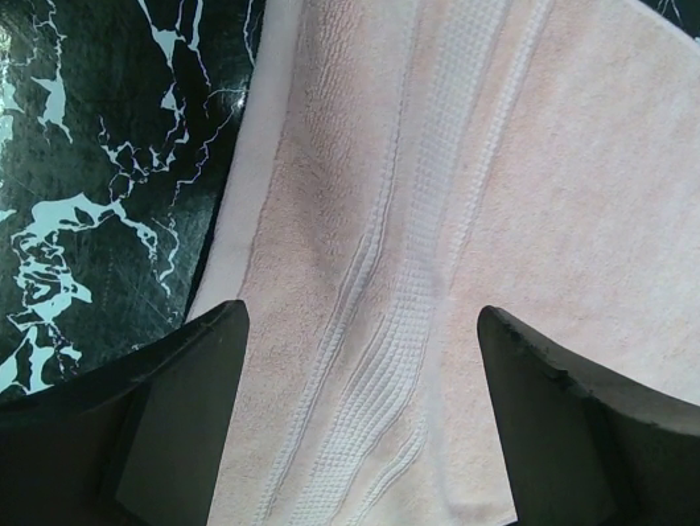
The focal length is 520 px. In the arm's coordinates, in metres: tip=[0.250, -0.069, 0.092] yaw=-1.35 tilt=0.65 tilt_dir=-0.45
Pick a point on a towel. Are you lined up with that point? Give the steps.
Towel: at (477, 130)
Going straight down, the gripper lands at: (280, 227)
Offset right in the picture ≈ 0.096 m
Offset up in the picture ≈ 0.036 m
Picture right, in the arm's axes = (cos(yaw), sin(yaw)) = (cos(-1.35), sin(-1.35)) = (0.219, -0.976)
Picture up, in the arm's axes = (-sin(yaw), cos(yaw)) = (0.976, 0.219)
Move = offset right * picture right + offset up * picture up = 0.096 * (0.219, -0.976) + 0.036 * (0.976, 0.219) = (0.056, -0.086) m
New position = tip + move = (0.250, -0.069) + (0.056, -0.086) = (0.306, -0.155) m
Distance to move = sqrt(0.056^2 + (-0.086)^2) = 0.103 m
Lined up (within 0.02 m)? 0.103 >= 0.02, so no
